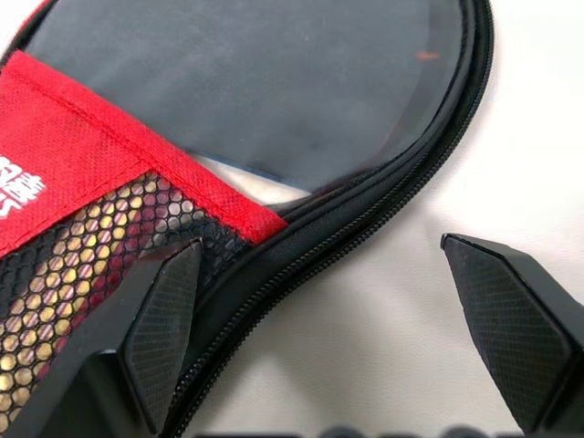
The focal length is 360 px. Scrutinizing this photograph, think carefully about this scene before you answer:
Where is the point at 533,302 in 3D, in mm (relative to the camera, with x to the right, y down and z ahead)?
(46, 16, 67)

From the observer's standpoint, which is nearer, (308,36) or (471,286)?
(471,286)

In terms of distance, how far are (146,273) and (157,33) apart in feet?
0.386

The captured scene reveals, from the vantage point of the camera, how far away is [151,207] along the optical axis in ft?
0.372

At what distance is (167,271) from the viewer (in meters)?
0.075

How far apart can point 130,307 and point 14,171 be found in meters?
0.084

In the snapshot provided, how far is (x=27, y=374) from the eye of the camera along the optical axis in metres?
0.087

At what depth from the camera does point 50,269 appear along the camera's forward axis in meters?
0.108

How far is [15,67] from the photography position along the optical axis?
13.5 cm

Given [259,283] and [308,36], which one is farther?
[308,36]

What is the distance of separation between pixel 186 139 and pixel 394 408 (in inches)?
4.30

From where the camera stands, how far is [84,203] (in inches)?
4.34

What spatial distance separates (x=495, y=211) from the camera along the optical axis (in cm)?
11.7

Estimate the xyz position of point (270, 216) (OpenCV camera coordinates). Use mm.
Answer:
(-5, -1, 103)

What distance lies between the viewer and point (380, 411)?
0.331ft

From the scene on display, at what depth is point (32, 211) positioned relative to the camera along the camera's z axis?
4.30 inches

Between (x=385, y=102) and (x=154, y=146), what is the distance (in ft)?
0.270

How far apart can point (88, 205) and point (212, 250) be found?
44 millimetres

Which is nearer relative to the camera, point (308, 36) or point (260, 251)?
point (260, 251)

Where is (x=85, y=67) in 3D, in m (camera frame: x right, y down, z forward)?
(-0.084, -0.062, 0.147)

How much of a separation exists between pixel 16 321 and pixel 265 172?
8.4 centimetres
